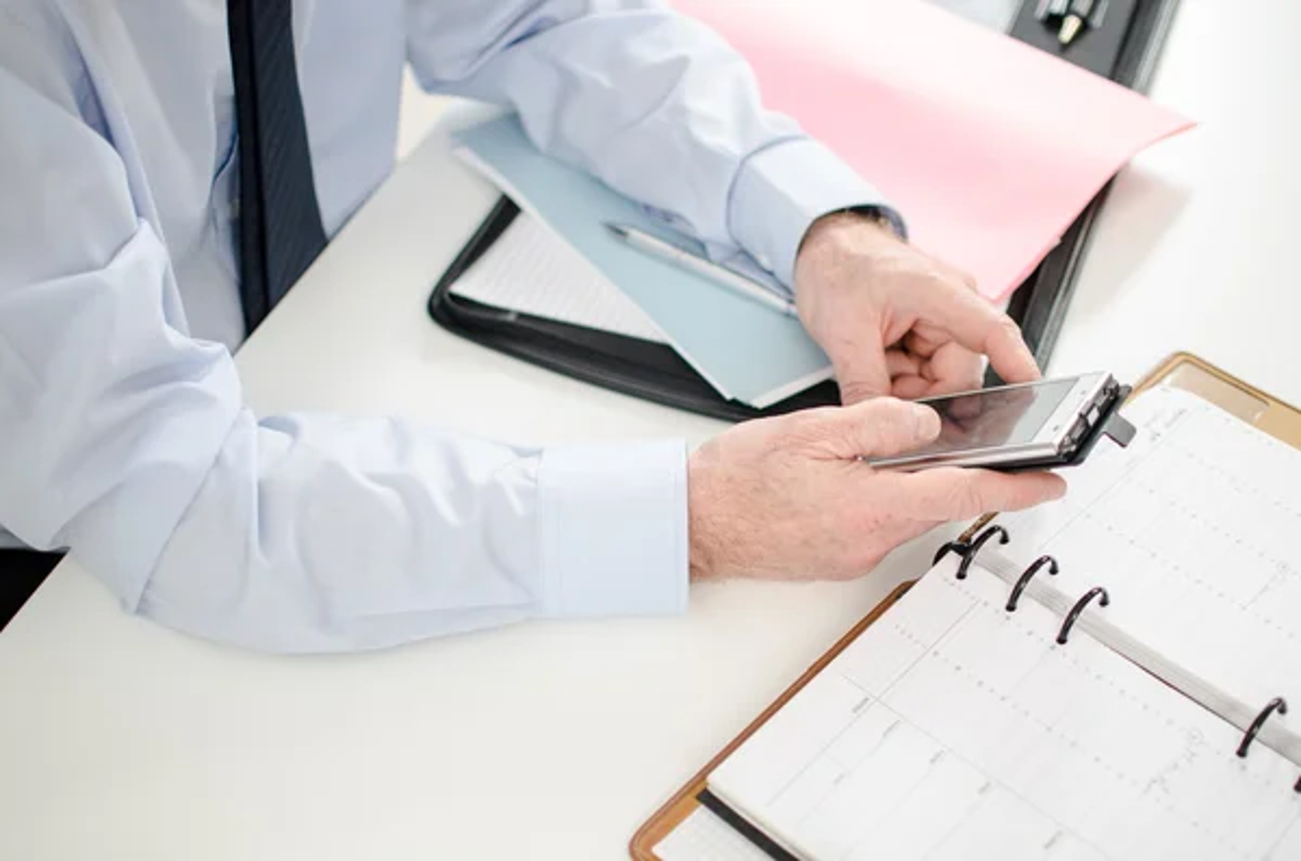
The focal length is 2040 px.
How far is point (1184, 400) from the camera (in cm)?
111.5
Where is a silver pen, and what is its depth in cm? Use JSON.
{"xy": [701, 267], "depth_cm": 121.1}
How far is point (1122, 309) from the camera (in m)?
1.195
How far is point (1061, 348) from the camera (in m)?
1.174
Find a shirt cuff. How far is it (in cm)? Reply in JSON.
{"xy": [614, 530], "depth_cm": 105.6}
